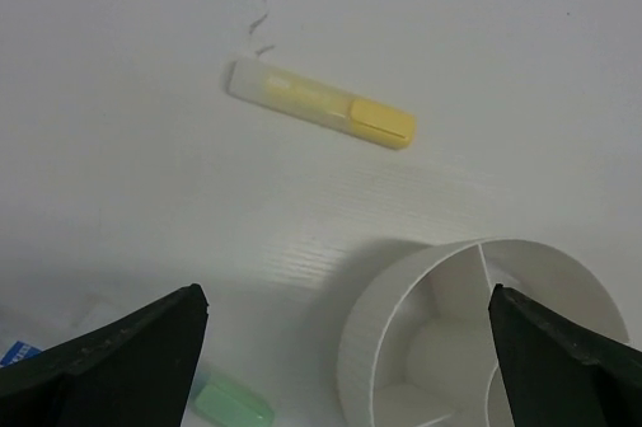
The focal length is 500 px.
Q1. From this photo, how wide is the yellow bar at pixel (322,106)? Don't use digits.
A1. one inch

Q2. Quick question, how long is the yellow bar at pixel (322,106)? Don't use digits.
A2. five inches

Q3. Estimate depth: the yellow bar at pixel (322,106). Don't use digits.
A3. twelve inches

